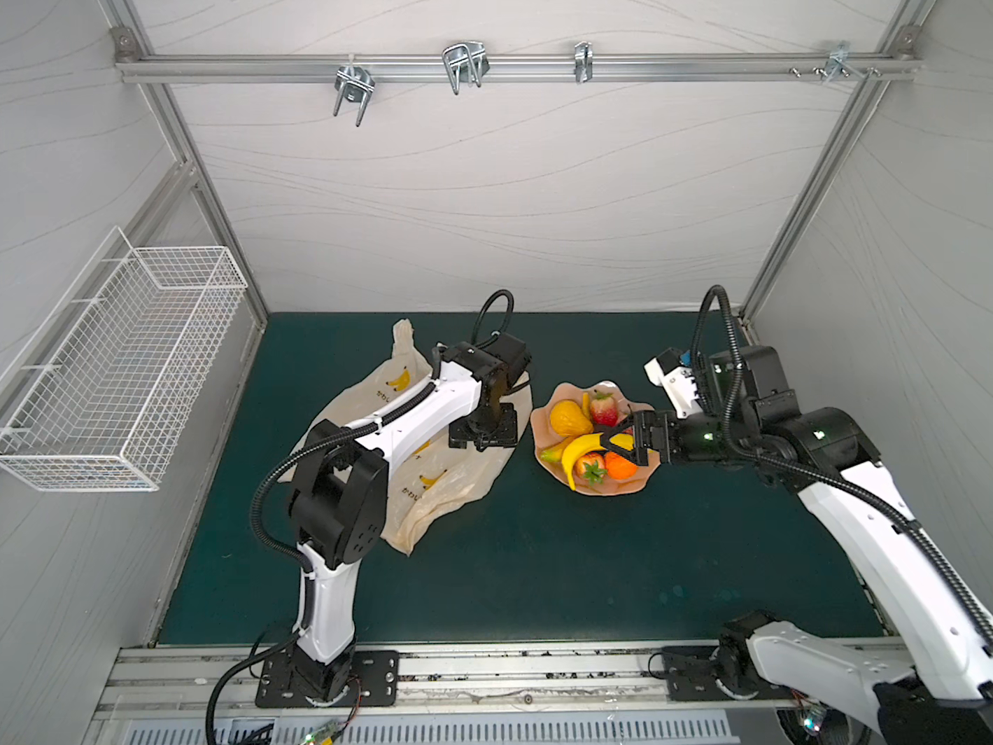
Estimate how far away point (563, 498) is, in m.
0.909
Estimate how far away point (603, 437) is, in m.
0.682
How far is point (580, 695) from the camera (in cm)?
74.1
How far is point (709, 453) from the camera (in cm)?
59.8
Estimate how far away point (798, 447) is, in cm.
48.0
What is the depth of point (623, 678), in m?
0.767
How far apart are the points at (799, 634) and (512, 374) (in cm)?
47.7
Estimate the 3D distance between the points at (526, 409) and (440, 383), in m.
0.415
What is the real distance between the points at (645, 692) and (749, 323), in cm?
90.4
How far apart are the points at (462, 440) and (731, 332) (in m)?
0.432
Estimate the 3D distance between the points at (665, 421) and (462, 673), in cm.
49.1
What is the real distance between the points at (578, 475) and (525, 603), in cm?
23.9
